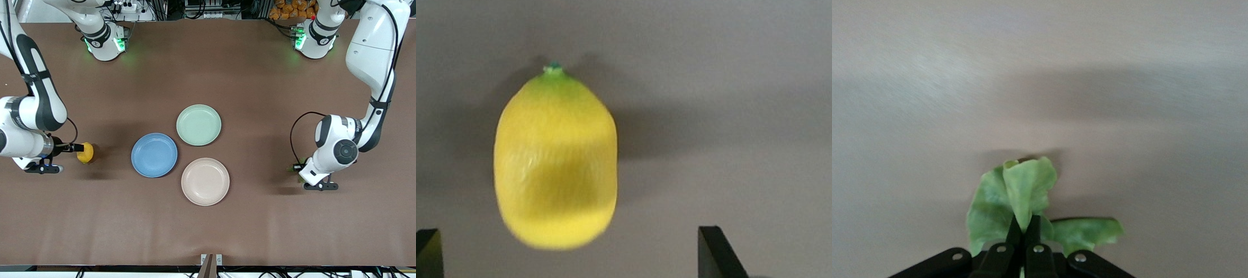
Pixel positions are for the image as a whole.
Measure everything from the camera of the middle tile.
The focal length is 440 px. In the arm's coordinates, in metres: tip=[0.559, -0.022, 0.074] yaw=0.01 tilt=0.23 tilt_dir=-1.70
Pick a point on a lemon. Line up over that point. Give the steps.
Lemon: at (554, 163)
Spot straight below the gripper: (578, 173)
Offset right in the image ≈ -0.011 m
Offset up in the image ≈ 0.005 m
Image right, in the arm's axes = (cos(yaw), sin(yaw)) = (cos(0.01), sin(0.01)) = (1.000, 0.010)
Image up, in the arm's axes = (-sin(yaw), cos(yaw)) = (-0.010, 1.000)
Move = offset right × image right + offset up × image up = -0.011 × (1.000, 0.010) + 0.005 × (-0.010, 1.000) = (-0.011, 0.005) m
Target = tip + move = (0.559, -0.022) + (-0.011, 0.005) = (0.548, -0.017) m
Distance to move = √((-0.011)² + 0.005²) = 0.012 m
Lined up before the move (within 0.02 m)? 0.012 < 0.02, so yes
